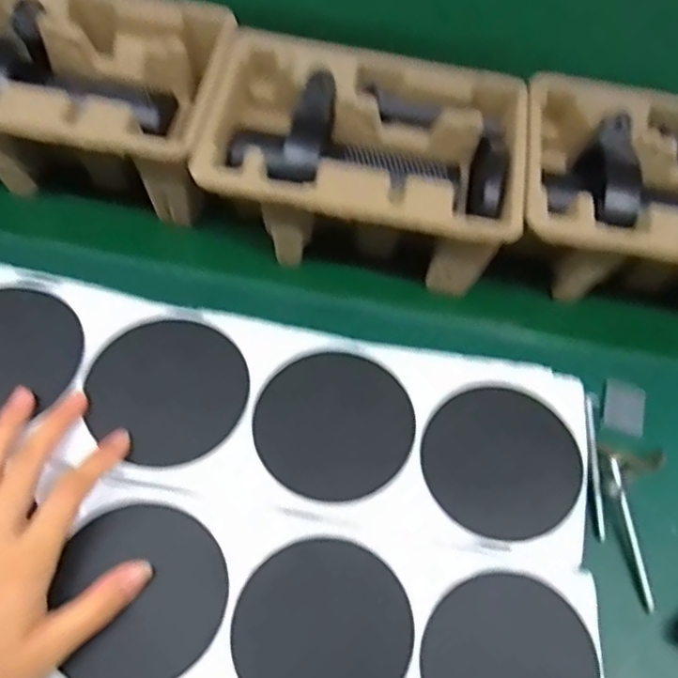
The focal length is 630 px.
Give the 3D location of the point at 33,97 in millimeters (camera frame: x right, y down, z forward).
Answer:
(-209, -165, 432)

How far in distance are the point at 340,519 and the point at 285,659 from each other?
7.6 centimetres

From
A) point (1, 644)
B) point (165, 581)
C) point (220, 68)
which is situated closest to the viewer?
point (1, 644)

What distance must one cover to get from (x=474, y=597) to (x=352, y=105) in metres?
0.35

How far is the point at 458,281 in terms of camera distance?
1.638ft

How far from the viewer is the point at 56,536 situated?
31.6 centimetres

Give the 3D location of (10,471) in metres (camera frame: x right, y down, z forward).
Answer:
(-0.171, 0.069, 0.328)

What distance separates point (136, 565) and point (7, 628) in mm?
63

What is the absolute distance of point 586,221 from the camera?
16.85 inches

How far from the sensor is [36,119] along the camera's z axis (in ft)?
1.40

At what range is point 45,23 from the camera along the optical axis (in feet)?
1.52

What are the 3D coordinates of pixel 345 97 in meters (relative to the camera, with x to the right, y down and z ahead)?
(0.005, -0.180, 0.469)

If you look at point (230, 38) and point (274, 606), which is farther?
point (230, 38)

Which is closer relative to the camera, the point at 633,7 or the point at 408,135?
the point at 408,135

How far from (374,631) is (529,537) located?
10.1 centimetres

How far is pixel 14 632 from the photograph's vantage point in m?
0.29

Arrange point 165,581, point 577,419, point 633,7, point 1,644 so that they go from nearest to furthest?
1. point 1,644
2. point 165,581
3. point 577,419
4. point 633,7

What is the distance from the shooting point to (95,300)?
0.40m

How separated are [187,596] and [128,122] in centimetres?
30.7

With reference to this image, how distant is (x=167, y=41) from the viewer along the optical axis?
0.47m

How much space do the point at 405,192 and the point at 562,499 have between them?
21.8 centimetres

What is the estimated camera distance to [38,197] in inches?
20.83

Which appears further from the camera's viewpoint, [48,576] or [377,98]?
[377,98]
